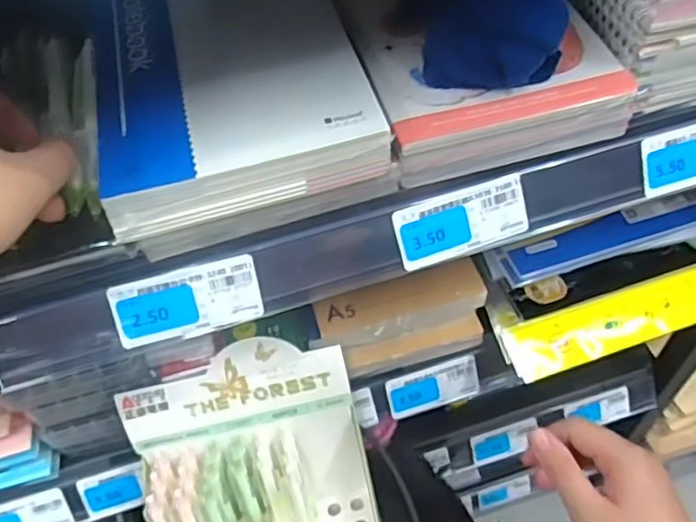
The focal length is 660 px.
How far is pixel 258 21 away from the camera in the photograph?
14.89 inches

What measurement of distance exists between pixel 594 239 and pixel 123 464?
0.424m

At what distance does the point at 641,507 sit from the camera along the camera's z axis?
1.344 feet

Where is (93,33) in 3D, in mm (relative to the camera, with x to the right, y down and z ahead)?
(-157, -141, 394)

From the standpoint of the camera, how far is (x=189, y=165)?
0.321 meters

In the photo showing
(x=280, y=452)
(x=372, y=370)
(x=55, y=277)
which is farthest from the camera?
(x=372, y=370)

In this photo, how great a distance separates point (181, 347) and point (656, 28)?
35.9 centimetres

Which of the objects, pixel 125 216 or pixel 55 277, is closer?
pixel 125 216

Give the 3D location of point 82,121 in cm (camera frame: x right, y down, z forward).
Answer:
(-14.6, -7.6, 35.3)

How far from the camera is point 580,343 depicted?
1.728ft

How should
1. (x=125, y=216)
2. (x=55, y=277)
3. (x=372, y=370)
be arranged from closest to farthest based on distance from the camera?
(x=125, y=216)
(x=55, y=277)
(x=372, y=370)

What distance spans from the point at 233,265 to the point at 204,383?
131 millimetres

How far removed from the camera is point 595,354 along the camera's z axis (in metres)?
0.523

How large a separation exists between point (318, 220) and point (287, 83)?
82 mm

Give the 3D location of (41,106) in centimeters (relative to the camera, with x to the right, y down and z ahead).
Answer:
(-17.6, -8.9, 36.9)

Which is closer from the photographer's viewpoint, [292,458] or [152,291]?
[152,291]

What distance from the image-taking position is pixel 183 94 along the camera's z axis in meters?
0.350

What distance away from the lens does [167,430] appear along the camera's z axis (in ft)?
1.563

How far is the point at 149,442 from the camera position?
1.580ft

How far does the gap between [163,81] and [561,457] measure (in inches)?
13.24

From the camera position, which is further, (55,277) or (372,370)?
(372,370)

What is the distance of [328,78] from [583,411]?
1.888 ft

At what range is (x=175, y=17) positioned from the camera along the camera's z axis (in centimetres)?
38.6
